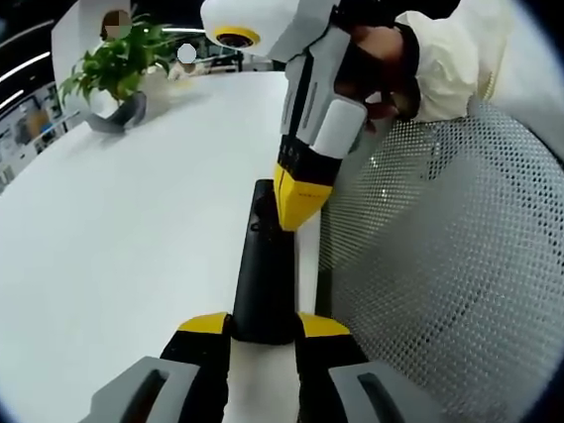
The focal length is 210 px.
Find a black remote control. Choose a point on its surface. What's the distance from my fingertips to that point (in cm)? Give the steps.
Where the fingertips would meet: at (261, 289), depth ≈ 12.4 cm
Black remote control: at (262, 271), depth ≈ 13.6 cm
Forward = object depth − fingertip depth = 13.6 − 12.4 = 1.2 cm
Right of the fingertips ≈ 0.0 cm
Down from the fingertips ≈ -0.8 cm
Distance = √(forward² + right² + down²) = √(1.2² + 0.0² + (-0.8)²) = 1.4 cm
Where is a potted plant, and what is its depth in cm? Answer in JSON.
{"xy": [116, 68], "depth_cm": 34.4}
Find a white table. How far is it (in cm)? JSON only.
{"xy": [116, 242], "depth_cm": 16.7}
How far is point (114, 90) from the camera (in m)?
0.390
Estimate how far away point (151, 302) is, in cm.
12.7
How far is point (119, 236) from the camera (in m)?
0.173
